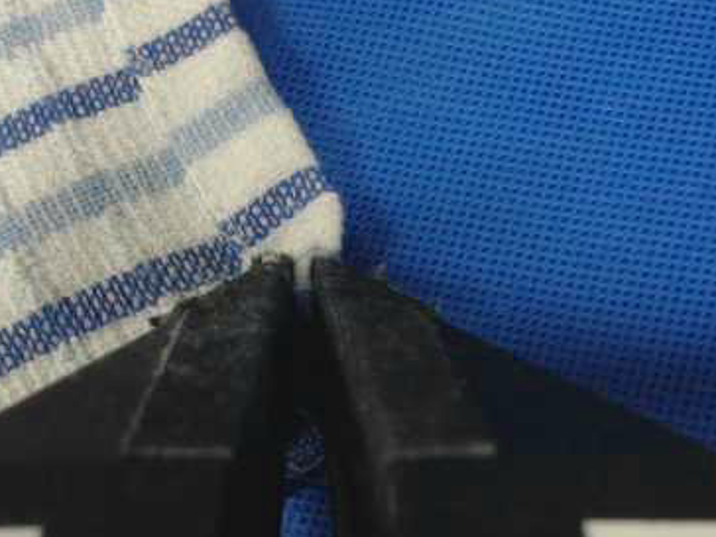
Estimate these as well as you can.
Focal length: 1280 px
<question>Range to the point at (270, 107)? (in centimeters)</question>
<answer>Around 17.2 cm</answer>
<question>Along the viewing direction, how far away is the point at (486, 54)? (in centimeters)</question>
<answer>Around 17.0 cm</answer>
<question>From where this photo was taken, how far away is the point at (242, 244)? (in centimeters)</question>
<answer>Around 17.0 cm</answer>
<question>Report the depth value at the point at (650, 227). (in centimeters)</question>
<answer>Around 16.3 cm</answer>
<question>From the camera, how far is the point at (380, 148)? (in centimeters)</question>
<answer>Around 16.8 cm</answer>
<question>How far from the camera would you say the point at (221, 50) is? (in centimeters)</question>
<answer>Around 17.5 cm</answer>
